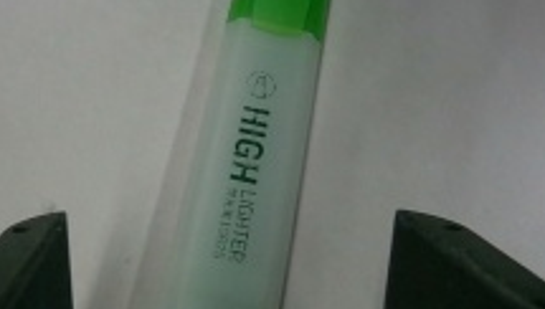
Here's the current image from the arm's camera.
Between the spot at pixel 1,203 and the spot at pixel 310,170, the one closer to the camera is the spot at pixel 1,203.
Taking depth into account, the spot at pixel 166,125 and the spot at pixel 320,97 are 4.2 cm apart.
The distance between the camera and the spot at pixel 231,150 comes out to 12.4 cm.
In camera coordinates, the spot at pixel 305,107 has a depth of 13.6 cm.
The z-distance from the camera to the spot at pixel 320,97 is 15.2 cm.
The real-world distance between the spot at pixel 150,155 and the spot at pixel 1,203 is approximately 3.8 cm.
